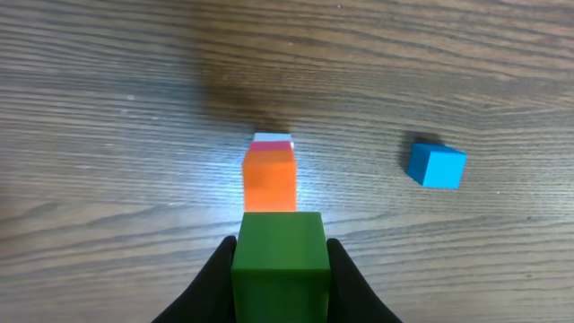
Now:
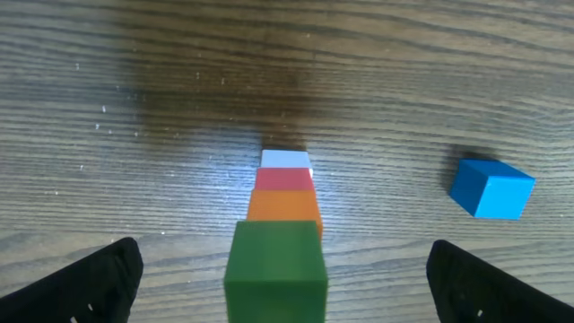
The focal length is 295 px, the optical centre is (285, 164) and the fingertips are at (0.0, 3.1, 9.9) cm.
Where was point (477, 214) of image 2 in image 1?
[425, 184]
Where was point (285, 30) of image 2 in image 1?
[273, 40]
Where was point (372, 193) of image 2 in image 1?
[344, 171]
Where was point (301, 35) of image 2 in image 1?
[286, 43]
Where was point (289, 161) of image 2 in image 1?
[276, 143]
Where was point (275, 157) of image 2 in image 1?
[265, 139]
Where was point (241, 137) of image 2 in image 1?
[238, 122]
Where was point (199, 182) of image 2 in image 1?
[203, 159]
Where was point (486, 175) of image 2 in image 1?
[430, 151]
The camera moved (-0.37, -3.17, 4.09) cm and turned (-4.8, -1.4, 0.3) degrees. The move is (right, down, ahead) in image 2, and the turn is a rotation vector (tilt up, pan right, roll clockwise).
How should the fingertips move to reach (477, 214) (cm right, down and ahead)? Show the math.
Same point in image 1: (425, 184)
Lens distortion: small
Without the rotation = (425, 184) rotated by (4.8, 1.4, -0.3) degrees = (434, 159)
Shift in y = 159 − 214 = -55 px
Pixels from centre = 159 − 164 = -5 px
Depth = (focal length × move down − pixels from centre × move ahead) / shift = (295 × (-3.17) − (-5) × 4.09) / (-55) = (-935.15 − (-20.45)) / (-55) = -914.7 / (-55) = 16.6 cm
Right of the camera = (x − centre x) × depth / focal length = (477 − 285) × 16.6 / 295 = 10.8 cm
Down from the camera = (y − centre y) × depth / focal length = (214 − 164) × 16.6 / 295 = 2.8 cm
From the fingertips = (right, down, depth) − fingertips = (10.8, 2.8, 16.6) − (0.0, 3.1, 9.9) = (10.8, -0.3, 6.7) cm
Between the fingers? no
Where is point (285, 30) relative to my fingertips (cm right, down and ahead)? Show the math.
Same point in image 1: (273, 40)
Lens distortion: small
Without the rotation = (273, 40) rotated by (4.8, 1.4, -0.3) degrees = (279, 10)
Shift in y = 10 − 30 = -20 px
Pixels from centre = 10 − 164 = -154 px
Depth = (focal length × move down − pixels from centre × move ahead) / shift = (295 × (-3.17) − (-154) × 4.09) / (-20) = (-935.15 − (-629.86)) / (-20) = -305.29 / (-20) = 15.3 cm
Right of the camera = (x − centre x) × depth / focal length = (285 − 285) × 15.3 / 295 = 0.0 cm
Down from the camera = (y − centre y) × depth / focal length = (30 − 164) × 15.3 / 295 = -6.9 cm
From the fingertips = (right, down, depth) − fingertips = (0.0, -6.9, 15.3) − (0.0, 3.1, 9.9) = (0.0, -10.0, 5.4) cm
Between the fingers? no
